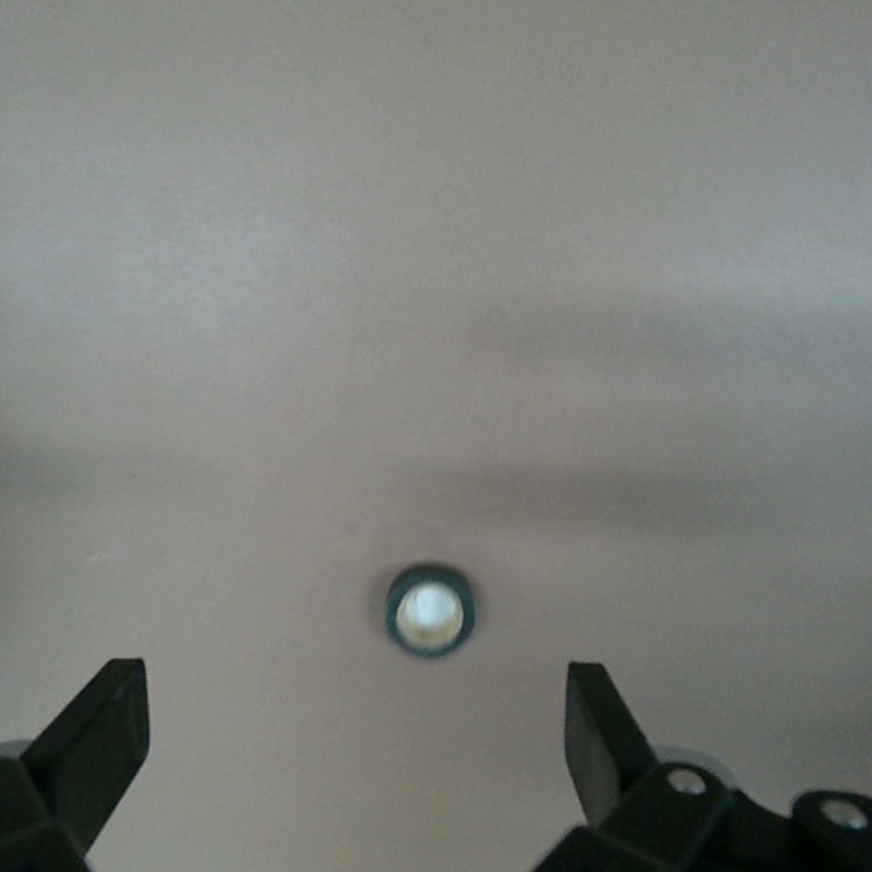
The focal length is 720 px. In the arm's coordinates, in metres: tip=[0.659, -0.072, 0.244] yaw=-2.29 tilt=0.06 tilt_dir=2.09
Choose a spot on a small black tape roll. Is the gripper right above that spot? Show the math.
Small black tape roll: at (429, 609)
Spot straight below the gripper: (392, 483)
Offset right in the image: about 0.021 m
Offset up in the image: about -0.072 m
Image right, in the arm's axes = (cos(yaw), sin(yaw)) = (cos(-2.29), sin(-2.29)) = (-0.659, -0.752)
Image up, in the arm's axes = (-sin(yaw), cos(yaw)) = (0.752, -0.659)
Move = offset right * image right + offset up * image up = 0.021 * (-0.659, -0.752) + (-0.072) * (0.752, -0.659) = (-0.068, 0.032) m
Target = tip + move = (0.659, -0.072) + (-0.068, 0.032) = (0.591, -0.040) m
Length of the move = sqrt((-0.068)^2 + 0.032^2) = 0.075 m
Lined up (within 0.02 m)? 0.075 >= 0.02, so no
